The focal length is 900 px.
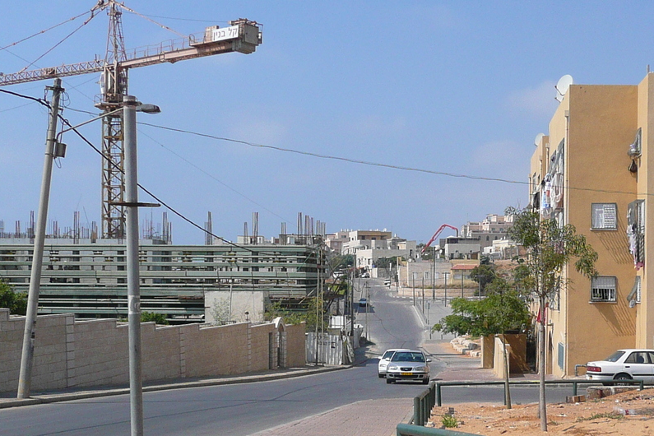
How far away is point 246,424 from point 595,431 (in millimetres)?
7533

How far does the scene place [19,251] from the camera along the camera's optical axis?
248 feet

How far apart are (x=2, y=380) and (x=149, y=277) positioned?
168 ft

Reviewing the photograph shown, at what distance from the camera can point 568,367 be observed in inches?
1553

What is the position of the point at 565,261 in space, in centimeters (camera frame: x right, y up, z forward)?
(485, -87, 1792)

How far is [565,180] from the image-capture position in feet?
130

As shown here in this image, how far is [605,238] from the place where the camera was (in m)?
39.3

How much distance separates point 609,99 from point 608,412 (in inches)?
932

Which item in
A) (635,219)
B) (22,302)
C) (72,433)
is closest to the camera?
(72,433)

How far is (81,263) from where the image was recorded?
237ft

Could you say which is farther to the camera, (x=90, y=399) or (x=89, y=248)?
(x=89, y=248)

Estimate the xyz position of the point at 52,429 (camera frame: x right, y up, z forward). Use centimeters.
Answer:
(-511, -399, 1734)

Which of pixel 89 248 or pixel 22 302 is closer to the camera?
pixel 22 302

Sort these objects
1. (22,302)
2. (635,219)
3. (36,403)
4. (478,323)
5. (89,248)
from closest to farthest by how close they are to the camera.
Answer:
1. (36,403)
2. (635,219)
3. (478,323)
4. (22,302)
5. (89,248)

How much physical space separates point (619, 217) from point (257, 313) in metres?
41.7

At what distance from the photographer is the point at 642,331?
37259 mm

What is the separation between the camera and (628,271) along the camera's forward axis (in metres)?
39.0

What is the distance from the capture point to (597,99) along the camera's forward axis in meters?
39.4

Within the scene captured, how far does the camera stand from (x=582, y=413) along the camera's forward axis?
1937 cm

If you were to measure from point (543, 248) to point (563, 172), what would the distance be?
23819mm

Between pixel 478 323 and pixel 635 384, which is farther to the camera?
pixel 478 323

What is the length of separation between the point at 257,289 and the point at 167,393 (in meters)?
49.2

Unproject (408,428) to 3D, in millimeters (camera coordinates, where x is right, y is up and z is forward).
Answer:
(849, -2198, 9263)
